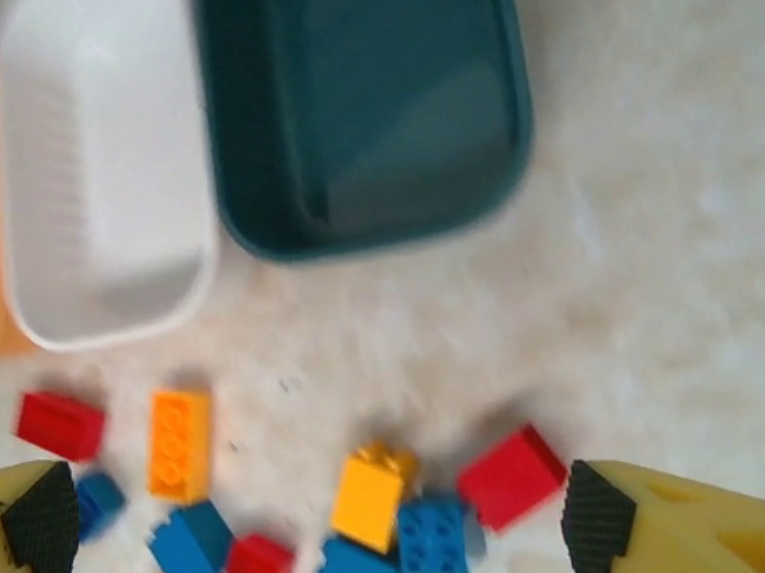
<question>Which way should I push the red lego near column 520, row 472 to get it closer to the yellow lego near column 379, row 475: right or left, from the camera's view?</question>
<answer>Left.</answer>
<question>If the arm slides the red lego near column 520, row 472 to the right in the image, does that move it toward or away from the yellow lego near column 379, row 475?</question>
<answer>Away from.</answer>
